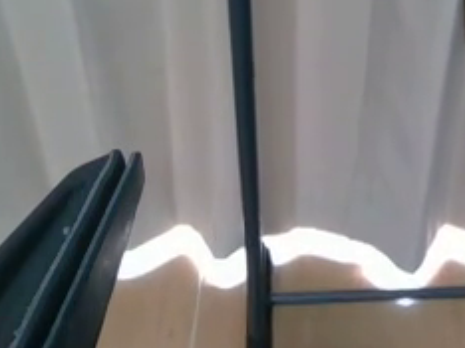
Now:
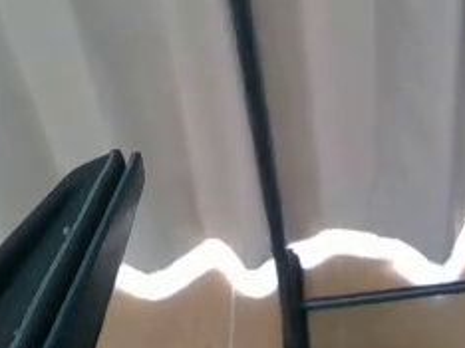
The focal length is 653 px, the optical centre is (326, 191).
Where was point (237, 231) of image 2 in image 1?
[209, 220]
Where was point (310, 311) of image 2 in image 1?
[277, 305]
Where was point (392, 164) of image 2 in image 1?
[371, 168]
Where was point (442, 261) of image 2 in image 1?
[411, 269]
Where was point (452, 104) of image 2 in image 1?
[435, 114]
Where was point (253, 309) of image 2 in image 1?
[219, 298]
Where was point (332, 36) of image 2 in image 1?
[325, 37]
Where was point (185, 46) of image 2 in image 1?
[179, 31]
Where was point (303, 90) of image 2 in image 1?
[290, 87]
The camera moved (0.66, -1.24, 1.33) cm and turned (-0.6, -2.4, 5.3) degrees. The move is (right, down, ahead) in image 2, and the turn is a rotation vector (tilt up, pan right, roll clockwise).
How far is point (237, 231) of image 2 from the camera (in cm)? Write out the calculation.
In image 1: (209, 220)
Lens distortion: small
With the camera's turn undone = (209, 220) rotated by (0.6, 2.4, -5.3) degrees = (240, 222)
Disparity in y = 222 - 231 = -9 px, too small to triangulate
Depth ≈ 103.8 cm
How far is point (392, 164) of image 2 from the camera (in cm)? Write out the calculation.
In image 1: (371, 168)
Lens distortion: small
With the camera's turn undone = (371, 168) rotated by (0.6, 2.4, -5.3) degrees = (396, 156)
Disparity in y = 156 - 164 = -8 px, too small to triangulate
Depth ≈ 95.2 cm
